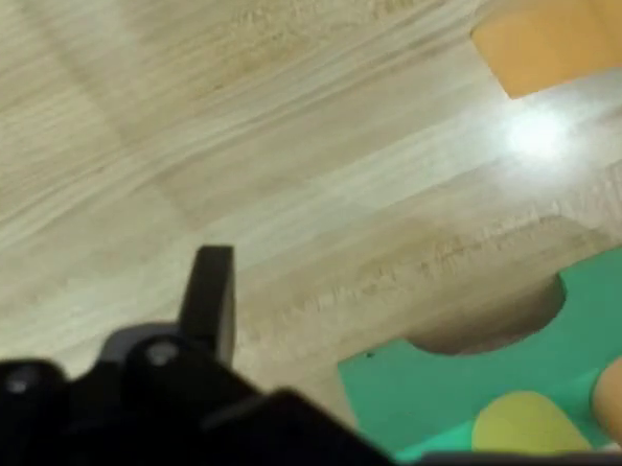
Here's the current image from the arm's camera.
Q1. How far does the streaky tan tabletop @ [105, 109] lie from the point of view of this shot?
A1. about 32.3 centimeters

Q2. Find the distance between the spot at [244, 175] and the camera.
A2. about 34.3 centimeters

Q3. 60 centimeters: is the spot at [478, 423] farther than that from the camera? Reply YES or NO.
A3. NO

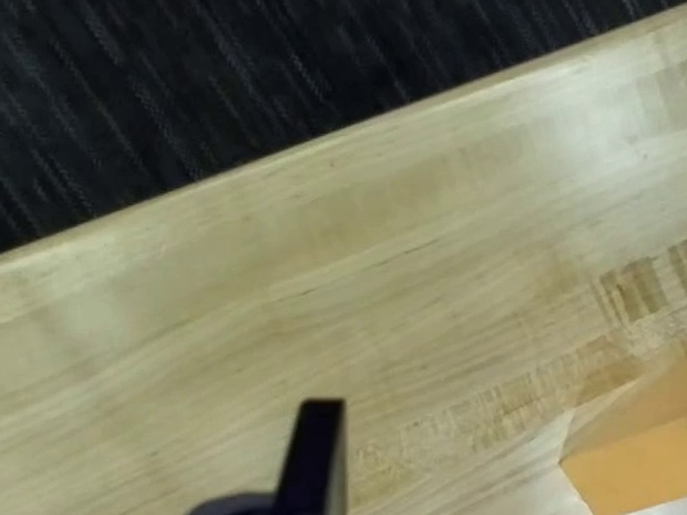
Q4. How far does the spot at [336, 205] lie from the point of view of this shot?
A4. about 43.1 centimeters

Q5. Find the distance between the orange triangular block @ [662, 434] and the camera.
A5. about 40.8 centimeters

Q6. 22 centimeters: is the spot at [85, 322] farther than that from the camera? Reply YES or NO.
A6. YES

